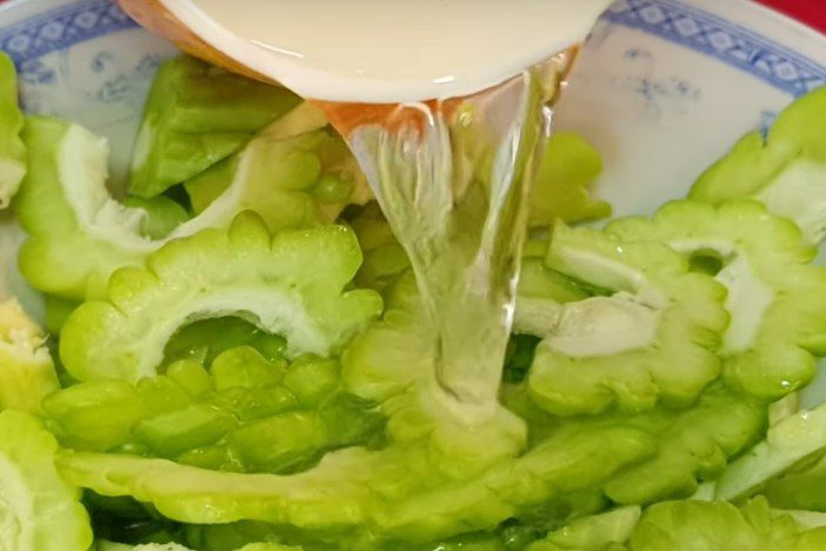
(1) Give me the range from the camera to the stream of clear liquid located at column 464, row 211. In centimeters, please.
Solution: 30.9 cm
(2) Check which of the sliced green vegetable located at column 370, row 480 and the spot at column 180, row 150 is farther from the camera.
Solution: the spot at column 180, row 150
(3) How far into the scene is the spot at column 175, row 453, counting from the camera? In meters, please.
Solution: 0.293 m
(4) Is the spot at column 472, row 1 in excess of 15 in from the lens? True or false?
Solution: false
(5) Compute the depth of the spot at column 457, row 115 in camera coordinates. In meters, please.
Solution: 0.290 m
